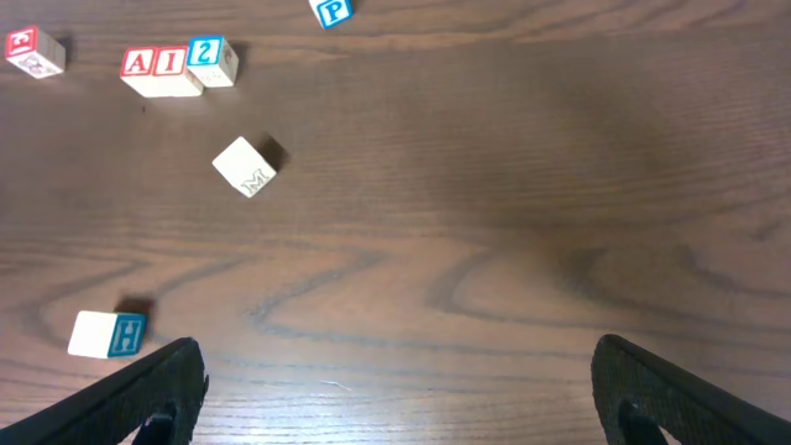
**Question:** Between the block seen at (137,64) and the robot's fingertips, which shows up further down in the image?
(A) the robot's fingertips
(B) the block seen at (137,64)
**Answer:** (A)

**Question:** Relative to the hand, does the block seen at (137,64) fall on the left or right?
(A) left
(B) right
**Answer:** (A)

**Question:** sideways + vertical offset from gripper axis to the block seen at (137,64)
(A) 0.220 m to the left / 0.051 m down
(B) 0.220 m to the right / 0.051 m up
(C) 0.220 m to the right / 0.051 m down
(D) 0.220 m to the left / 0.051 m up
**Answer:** (D)

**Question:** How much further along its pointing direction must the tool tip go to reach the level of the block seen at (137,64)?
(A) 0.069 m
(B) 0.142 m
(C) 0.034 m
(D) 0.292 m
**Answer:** (D)

